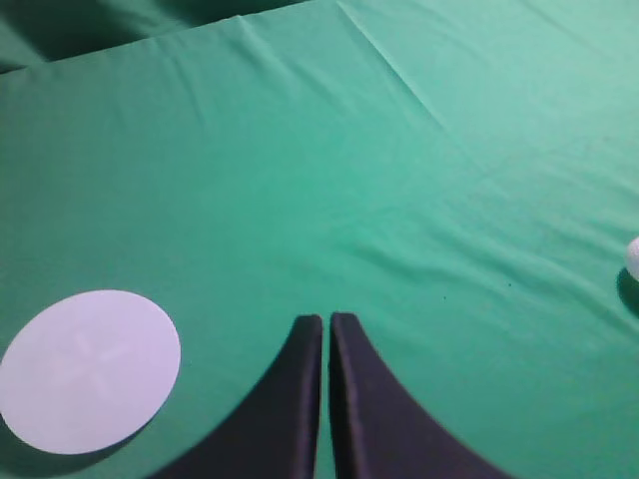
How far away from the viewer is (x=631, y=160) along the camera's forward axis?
1.516 ft

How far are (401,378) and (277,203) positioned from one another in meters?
0.187

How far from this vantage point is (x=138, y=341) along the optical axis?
14.14 inches

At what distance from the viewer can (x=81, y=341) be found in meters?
0.357

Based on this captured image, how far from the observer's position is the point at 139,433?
0.324 meters

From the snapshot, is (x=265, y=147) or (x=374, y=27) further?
(x=374, y=27)

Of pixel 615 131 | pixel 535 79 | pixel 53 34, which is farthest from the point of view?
pixel 53 34

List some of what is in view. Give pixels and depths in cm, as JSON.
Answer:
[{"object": "round white plate", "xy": [89, 370], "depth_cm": 34.5}]

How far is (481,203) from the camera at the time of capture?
1.432 feet

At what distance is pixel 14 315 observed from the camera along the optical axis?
1.243 feet

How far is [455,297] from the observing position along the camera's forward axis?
380 mm

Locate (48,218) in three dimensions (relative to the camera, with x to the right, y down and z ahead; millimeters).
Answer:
(-240, -4, 438)

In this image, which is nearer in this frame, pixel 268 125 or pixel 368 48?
pixel 268 125

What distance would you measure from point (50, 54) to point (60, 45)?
1.6 cm

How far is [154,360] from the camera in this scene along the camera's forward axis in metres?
0.351

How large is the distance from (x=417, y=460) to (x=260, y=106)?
494 mm

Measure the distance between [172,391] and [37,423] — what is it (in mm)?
85

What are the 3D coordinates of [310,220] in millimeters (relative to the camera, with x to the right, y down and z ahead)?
(-8, -2, 430)
